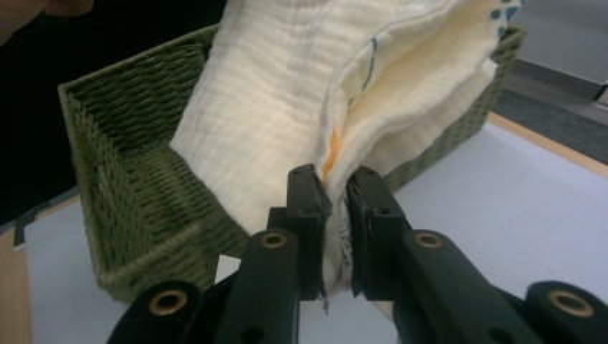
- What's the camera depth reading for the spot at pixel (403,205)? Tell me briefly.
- About 307 mm from the camera.
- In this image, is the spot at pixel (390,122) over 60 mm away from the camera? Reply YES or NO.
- YES
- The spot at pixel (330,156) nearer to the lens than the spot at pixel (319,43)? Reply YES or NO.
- YES
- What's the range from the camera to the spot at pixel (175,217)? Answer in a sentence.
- I'd say 326 mm.
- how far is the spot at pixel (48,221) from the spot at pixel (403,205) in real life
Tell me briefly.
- Just about 386 mm.
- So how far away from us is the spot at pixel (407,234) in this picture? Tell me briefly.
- Roughly 72 mm.
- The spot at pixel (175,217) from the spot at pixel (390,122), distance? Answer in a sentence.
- I'd say 285 mm.
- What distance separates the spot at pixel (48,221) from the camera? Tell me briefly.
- About 344 mm from the camera.
